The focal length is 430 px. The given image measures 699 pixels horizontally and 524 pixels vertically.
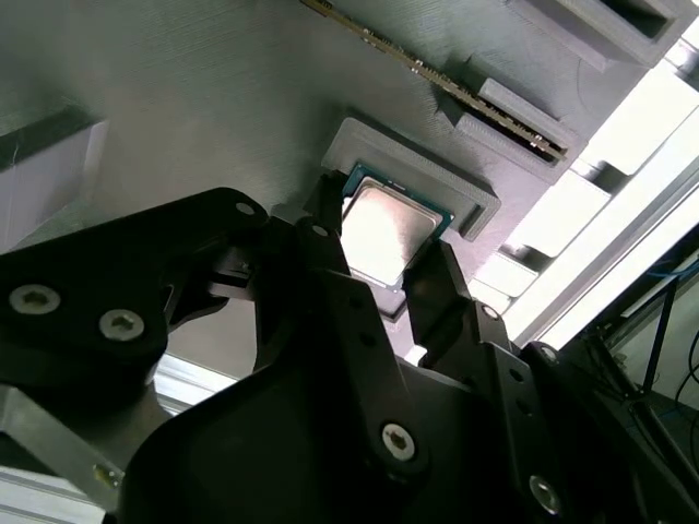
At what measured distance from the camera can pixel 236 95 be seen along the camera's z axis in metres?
0.14

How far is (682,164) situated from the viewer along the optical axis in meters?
0.15

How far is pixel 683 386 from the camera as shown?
1239mm

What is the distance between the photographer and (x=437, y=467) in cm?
7.0

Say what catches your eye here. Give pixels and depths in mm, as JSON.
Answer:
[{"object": "memory stick", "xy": [459, 88], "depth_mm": 110}, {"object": "cpu", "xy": [384, 228], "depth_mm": 147}]

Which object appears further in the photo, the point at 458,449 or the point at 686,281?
the point at 686,281

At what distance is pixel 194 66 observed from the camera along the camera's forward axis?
131 millimetres

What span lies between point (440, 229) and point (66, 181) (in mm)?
123

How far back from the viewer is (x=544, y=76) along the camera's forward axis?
131mm

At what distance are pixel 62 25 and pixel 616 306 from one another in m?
1.26

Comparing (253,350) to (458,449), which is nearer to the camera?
(458,449)

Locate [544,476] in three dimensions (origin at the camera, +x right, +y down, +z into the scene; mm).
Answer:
(32, 36, 71)

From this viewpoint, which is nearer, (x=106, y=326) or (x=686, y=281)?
(x=106, y=326)

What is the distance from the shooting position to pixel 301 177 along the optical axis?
0.15 metres

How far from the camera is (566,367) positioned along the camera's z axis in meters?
0.11

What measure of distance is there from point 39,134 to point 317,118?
0.261 feet

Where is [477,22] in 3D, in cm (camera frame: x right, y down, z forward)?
(3.7, -6.8, 12.3)

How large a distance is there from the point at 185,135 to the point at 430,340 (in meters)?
0.10
